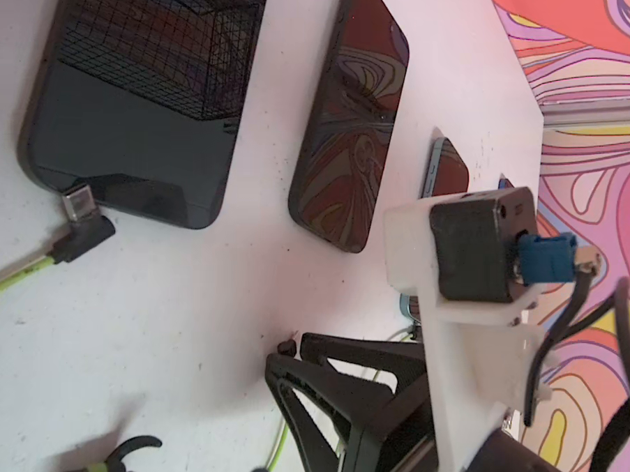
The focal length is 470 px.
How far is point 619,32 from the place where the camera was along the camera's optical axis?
1.810ft

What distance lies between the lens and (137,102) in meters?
0.17

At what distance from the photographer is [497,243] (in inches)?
5.54

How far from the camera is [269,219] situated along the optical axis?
0.781ft

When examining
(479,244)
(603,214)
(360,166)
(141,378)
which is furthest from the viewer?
(603,214)

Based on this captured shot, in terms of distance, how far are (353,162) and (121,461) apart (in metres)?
0.18

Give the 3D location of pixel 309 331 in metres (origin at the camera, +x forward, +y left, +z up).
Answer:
(0.266, 0.001, -0.050)

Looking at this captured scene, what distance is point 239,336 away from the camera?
0.741 feet

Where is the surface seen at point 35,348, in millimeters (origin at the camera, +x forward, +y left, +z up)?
(161, 83, -32)

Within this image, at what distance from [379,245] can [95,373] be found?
19.5cm

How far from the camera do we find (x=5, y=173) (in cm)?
15.2

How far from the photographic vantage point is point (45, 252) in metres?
0.16

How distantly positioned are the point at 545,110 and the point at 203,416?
0.78 metres

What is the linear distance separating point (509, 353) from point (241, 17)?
16.8 cm

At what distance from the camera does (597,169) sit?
72.5 cm

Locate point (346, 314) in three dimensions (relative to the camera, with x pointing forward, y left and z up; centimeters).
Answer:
(29.6, -2.2, -4.6)

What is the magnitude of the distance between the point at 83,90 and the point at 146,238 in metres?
0.05

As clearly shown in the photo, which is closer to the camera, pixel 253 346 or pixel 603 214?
pixel 253 346

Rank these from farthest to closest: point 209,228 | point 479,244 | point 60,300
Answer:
point 209,228 > point 60,300 > point 479,244

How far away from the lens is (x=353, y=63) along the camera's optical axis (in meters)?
0.28

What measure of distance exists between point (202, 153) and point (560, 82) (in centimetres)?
69.1

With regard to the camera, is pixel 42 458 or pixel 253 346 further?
pixel 253 346

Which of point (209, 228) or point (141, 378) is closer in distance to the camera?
point (141, 378)
